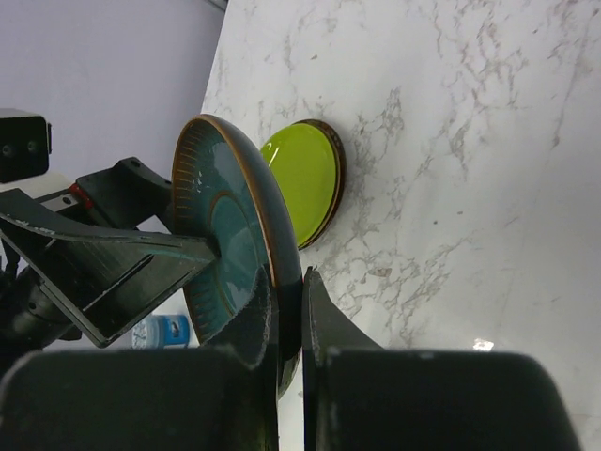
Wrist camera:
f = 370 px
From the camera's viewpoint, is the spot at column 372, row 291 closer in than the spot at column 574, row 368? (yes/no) No.
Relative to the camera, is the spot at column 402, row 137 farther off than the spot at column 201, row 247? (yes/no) Yes.
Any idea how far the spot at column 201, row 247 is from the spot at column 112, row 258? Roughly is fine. About 52 mm.
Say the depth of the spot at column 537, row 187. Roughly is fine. About 267 mm.
